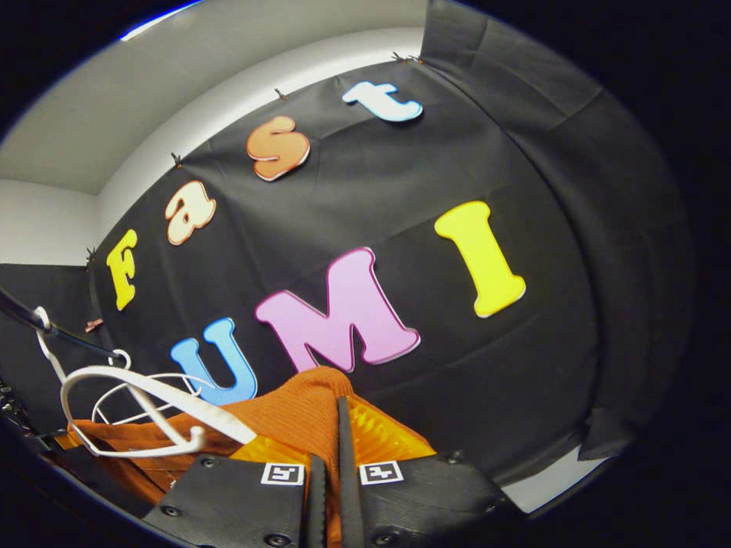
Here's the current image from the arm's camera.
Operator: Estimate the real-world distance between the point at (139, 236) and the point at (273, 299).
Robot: 0.679 m
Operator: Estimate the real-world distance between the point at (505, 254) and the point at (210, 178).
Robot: 0.917 m
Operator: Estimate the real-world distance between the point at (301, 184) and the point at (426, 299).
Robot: 0.464 m
